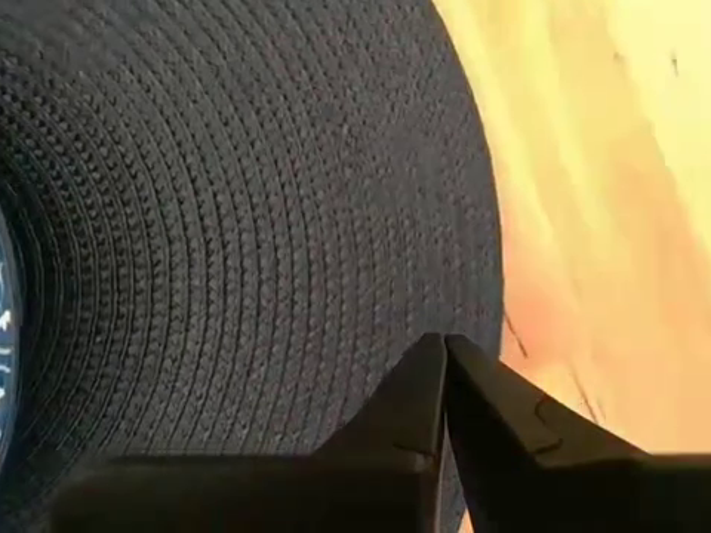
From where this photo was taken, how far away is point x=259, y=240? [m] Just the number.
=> 0.150
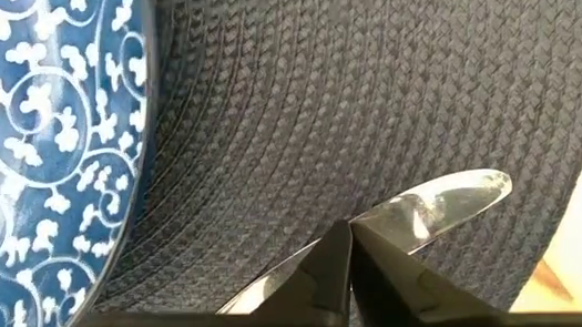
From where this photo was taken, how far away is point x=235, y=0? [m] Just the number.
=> 0.108
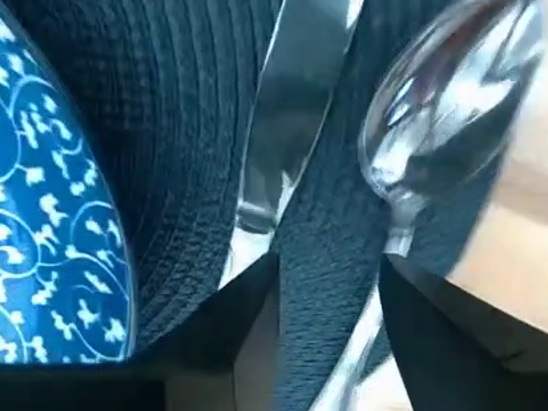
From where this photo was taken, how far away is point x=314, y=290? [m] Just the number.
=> 0.136
